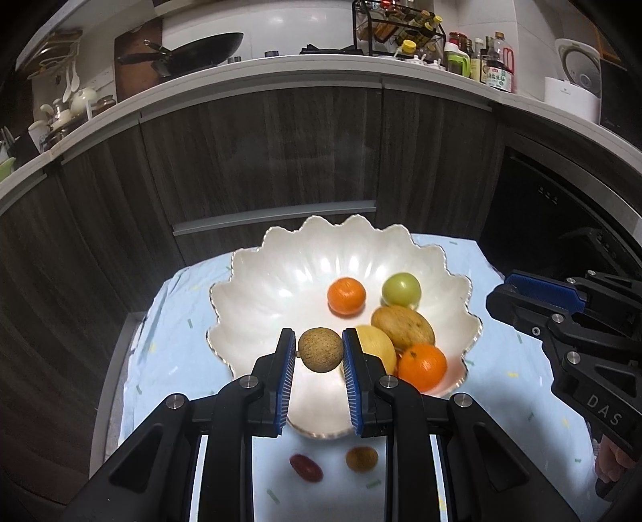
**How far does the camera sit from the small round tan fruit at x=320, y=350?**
4.2 in

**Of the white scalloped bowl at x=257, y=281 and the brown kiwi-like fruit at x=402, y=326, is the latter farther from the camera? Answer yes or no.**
No

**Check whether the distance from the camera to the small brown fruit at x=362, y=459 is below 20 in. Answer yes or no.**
Yes

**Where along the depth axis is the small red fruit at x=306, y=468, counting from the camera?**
6.4 in

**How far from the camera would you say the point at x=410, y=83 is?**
16.8 in

